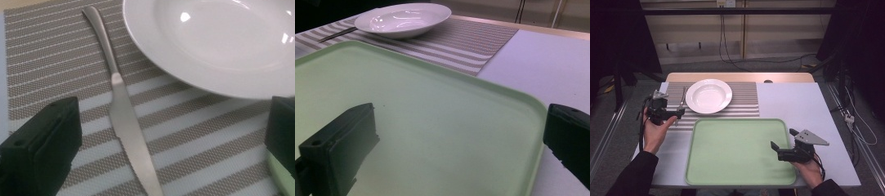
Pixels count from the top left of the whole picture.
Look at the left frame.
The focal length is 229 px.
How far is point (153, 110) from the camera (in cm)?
19.3
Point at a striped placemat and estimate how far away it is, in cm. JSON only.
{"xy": [48, 57], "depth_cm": 22.5}
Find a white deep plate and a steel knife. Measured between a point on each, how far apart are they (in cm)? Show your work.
White deep plate: at (236, 23), depth ≈ 24.2 cm
Steel knife: at (130, 125), depth ≈ 18.4 cm
Offset in the image plane ≈ 14.7 cm
Depth offset = 24.2 - 18.4 = 5.8 cm
Straight-line distance = √(offset in the image plane² + depth offset²) = √(14.7² + 5.8²) = 15.8 cm
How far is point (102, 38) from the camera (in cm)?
23.3
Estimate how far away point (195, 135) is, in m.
0.18
